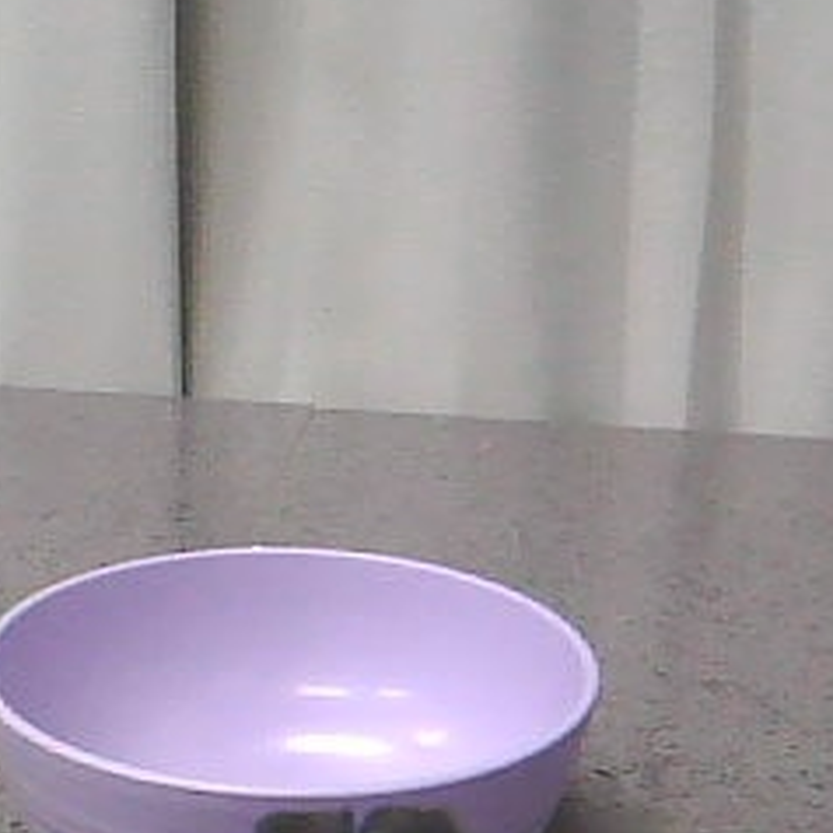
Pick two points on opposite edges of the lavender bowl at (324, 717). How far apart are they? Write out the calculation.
Physical span: about 12.6 cm
Edge pixels: (9, 782), (591, 662)
Span in the image = sqrt((591 - 9)^2 + (782 - 662)^2) = 594 px
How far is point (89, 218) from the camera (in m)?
0.786
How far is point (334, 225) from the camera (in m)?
0.797
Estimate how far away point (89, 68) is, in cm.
76.4
